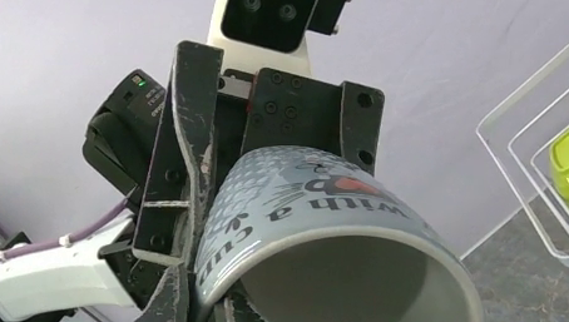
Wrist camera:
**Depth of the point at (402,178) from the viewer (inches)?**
29.5 in.

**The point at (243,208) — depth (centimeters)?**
13.5 cm.

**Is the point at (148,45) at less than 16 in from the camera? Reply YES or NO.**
NO.

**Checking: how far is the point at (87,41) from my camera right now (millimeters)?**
717 mm.

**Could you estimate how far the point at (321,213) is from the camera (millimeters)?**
118 mm.

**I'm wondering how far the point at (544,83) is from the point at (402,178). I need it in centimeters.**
19.4 cm.

